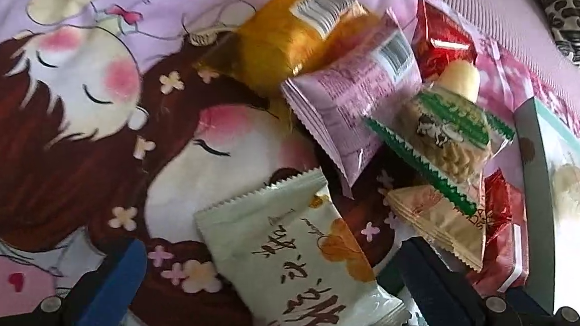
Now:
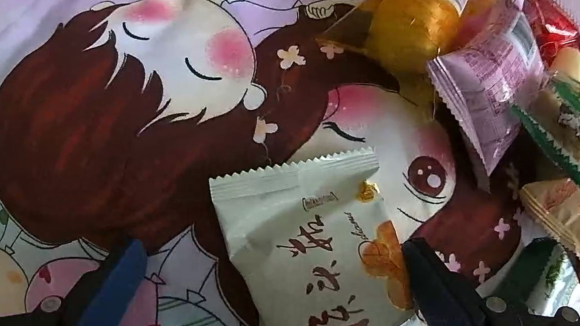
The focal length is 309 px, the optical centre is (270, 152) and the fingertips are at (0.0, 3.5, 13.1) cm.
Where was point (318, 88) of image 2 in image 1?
[192, 109]
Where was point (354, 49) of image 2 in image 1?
[225, 74]
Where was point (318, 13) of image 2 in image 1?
[201, 40]
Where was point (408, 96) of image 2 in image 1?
[275, 113]
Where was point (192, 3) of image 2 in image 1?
[94, 33]
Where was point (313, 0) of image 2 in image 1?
[198, 28]
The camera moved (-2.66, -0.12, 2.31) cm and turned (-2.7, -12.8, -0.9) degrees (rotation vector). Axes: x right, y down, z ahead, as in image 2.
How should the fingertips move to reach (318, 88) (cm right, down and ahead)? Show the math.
Same point in image 1: (192, 109)
Lens distortion: small
With the camera's turn undone = (192, 109) rotated by (2.7, 12.8, 0.9) degrees = (263, 95)
Parallax in x = 263 − 318 = -55 px
Pixels from centre = 263 − 270 = -7 px
Depth = (focal length × move right − pixels from centre × move ahead) / parallax = (309 × (-2.66) − (-7) × 2.31) / (-55) = (-821.94 − (-16.17)) / (-55) = -805.77 / (-55) = 14.7 cm
Right of the camera ≈ 2.3 cm
Down from the camera ≈ -3.2 cm
From the fingertips = (right, down, depth) − fingertips = (2.3, -3.2, 14.7) − (0.0, 3.5, 13.1) = (2.3, -6.7, 1.6) cm
Would the fingertips close on that exact spot? no
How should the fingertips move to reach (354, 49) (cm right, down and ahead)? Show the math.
Same point in image 1: (225, 74)
Lens distortion: too large to triangulate
Depth by eye ≈ 13.7 cm
Right of the camera ≈ 4.0 cm
Down from the camera ≈ -4.9 cm
From the fingertips = (right, down, depth) − fingertips = (4.0, -4.9, 13.7) − (0.0, 3.5, 13.1) = (4.0, -8.4, 0.6) cm
Would the fingertips close on that exact spot? no
